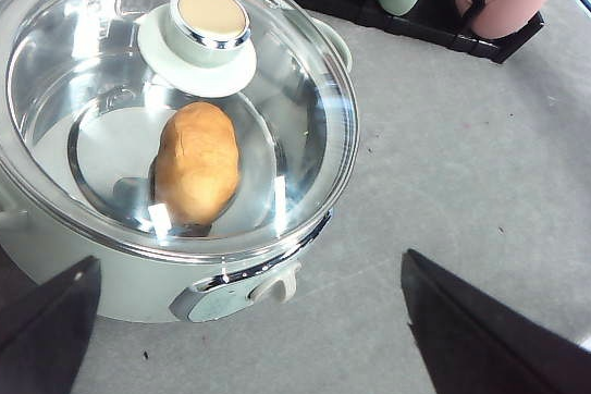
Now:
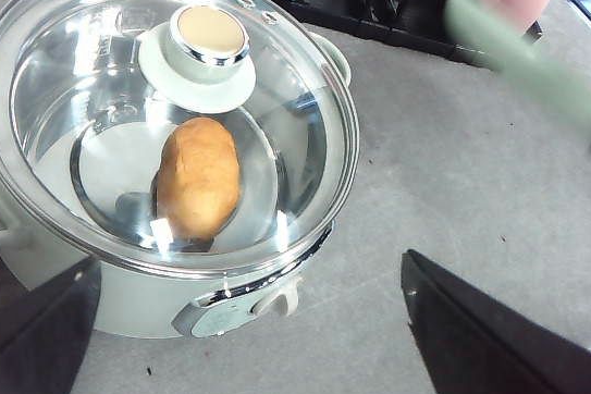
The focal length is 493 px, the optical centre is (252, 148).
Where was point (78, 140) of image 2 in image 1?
[76, 124]
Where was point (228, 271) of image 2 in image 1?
[226, 256]
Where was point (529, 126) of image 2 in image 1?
[529, 117]
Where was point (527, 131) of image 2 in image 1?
[526, 121]
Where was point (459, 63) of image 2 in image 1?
[460, 53]
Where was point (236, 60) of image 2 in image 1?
[237, 43]
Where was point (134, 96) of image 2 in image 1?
[133, 80]
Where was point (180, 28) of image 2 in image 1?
[180, 10]
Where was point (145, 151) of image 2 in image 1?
[143, 136]
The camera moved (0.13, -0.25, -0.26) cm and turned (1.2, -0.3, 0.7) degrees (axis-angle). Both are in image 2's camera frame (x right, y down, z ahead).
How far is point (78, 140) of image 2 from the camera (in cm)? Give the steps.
Same point in image 1: (76, 124)
Lens distortion: small
With the camera's turn undone = (76, 124) rotated by (-1.2, 0.3, -0.7) degrees = (79, 137)
Shift in y = 137 - 140 = -3 px, too small to triangulate
Estimated depth ≈ 38.4 cm
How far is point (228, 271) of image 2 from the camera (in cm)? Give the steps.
Same point in image 1: (226, 256)
Lens distortion: small
With the camera's turn undone = (226, 256) rotated by (-1.2, 0.3, -0.7) degrees = (230, 267)
Shift in y = 267 - 271 = -4 px, too small to triangulate
Estimated depth ≈ 26.8 cm
